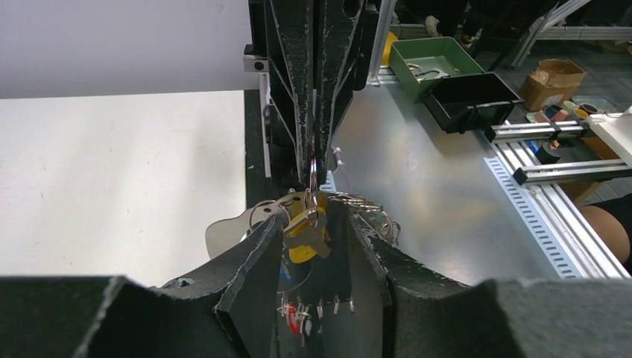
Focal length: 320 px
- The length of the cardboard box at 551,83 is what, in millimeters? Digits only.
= 491
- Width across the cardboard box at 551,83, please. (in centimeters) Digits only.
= 34.0
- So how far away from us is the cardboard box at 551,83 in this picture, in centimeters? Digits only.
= 234.2
